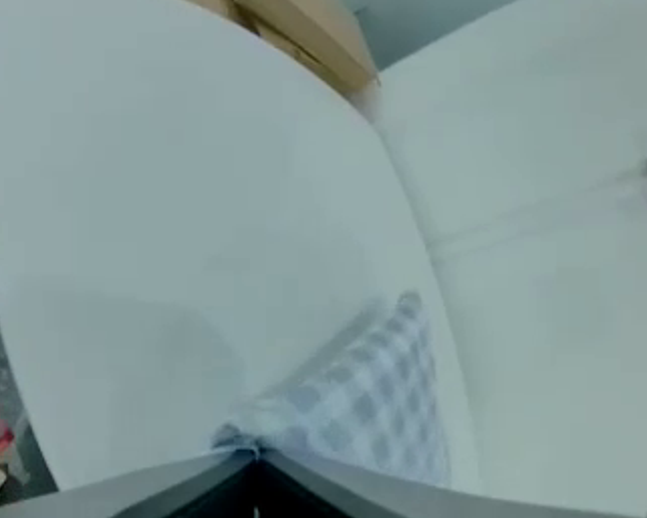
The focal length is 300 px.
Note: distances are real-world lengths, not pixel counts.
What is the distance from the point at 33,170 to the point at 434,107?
0.623 metres

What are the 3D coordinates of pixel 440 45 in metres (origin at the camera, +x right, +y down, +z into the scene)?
(0.225, -0.391, 0.514)

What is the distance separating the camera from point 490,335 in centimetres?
60.1

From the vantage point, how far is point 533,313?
0.560 metres

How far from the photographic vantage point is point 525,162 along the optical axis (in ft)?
1.714

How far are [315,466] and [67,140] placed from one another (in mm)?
151

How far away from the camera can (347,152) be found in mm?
367

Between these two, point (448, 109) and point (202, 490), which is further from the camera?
point (448, 109)

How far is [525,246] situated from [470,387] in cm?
32.1

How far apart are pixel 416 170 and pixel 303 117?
37.2 cm

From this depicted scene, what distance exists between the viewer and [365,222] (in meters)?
0.330

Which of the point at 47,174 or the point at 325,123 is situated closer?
the point at 47,174

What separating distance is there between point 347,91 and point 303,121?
28.5 cm

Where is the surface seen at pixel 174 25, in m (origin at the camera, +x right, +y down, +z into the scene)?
(-0.096, -0.171, 0.176)

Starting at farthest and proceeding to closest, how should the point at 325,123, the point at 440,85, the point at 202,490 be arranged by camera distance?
the point at 440,85, the point at 325,123, the point at 202,490

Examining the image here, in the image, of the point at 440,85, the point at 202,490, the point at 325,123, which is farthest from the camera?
the point at 440,85

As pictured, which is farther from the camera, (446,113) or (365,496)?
(446,113)

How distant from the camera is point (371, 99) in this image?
0.590 metres

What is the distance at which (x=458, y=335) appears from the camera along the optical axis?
2.066 ft

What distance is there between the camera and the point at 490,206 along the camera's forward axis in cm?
56.4

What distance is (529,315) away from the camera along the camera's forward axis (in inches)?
22.19

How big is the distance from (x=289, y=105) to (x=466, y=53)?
43.5cm

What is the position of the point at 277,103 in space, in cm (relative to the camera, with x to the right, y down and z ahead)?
(-3.6, -13.6, 25.4)
